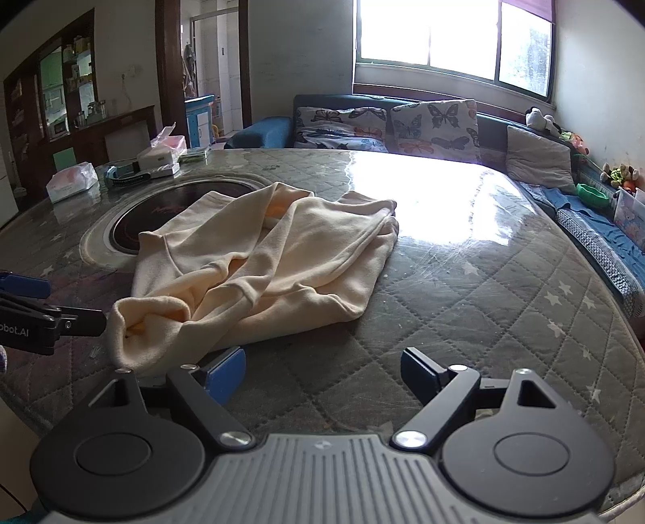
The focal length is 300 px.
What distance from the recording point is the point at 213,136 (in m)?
3.469

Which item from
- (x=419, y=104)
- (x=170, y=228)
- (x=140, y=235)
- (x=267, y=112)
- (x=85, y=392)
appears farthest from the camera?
(x=267, y=112)

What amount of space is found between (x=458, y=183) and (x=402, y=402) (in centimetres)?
45.4

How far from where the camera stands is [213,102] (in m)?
3.514

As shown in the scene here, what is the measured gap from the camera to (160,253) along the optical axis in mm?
272

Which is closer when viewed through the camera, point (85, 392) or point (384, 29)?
point (85, 392)

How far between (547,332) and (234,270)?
0.929 feet

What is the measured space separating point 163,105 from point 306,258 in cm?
267.2

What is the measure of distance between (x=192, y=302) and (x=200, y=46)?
4.654 metres

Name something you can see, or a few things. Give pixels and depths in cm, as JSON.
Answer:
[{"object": "quilted table", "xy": [504, 298], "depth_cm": 24.8}]

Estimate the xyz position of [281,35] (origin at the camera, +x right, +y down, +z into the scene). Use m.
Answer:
(-0.298, -1.765, 1.613)

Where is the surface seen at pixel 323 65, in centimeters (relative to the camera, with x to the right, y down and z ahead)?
(0.5, -153.2, 175.0)

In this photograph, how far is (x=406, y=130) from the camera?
1.744 meters

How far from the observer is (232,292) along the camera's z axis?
0.183m

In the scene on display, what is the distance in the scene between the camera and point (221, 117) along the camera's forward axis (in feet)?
11.995

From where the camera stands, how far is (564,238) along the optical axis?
1.156ft

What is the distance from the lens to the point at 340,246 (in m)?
0.285

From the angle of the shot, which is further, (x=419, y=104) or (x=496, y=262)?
(x=419, y=104)
